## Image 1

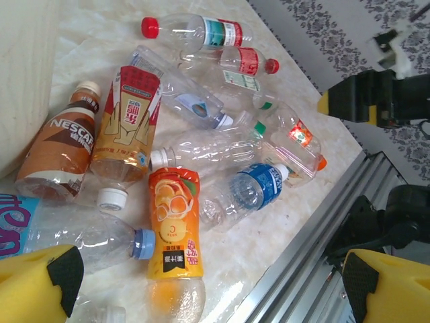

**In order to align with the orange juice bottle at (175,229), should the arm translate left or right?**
Left, no doubt.

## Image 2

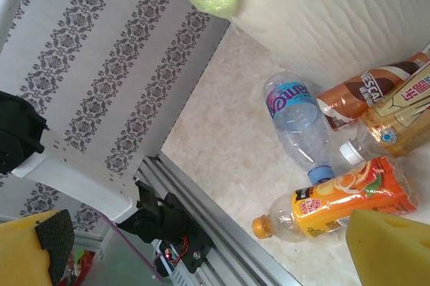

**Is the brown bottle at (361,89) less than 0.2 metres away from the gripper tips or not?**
nope

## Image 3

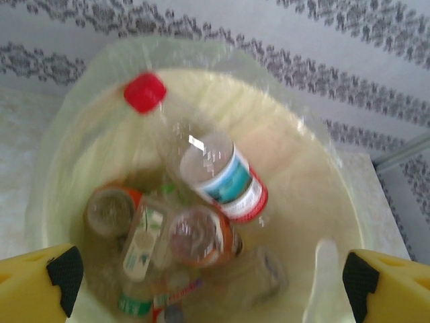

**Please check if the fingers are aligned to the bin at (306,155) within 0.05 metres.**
nope

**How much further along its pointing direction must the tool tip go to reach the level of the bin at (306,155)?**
That'd be 0.194 metres.

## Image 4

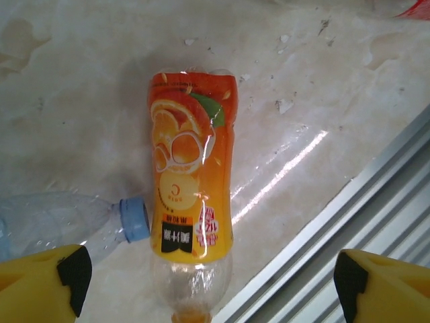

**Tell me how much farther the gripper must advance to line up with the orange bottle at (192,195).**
It's 0.074 metres.

